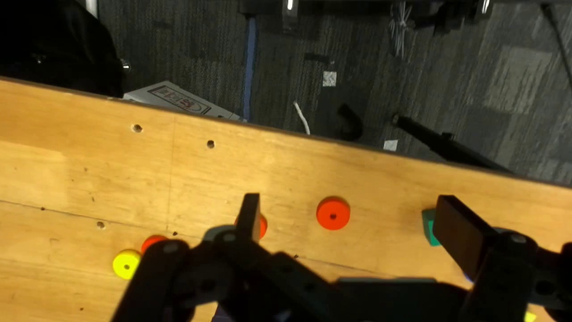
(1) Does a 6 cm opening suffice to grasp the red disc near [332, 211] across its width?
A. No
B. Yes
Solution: B.
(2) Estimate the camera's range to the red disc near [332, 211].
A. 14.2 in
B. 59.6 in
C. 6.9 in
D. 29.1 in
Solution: A.
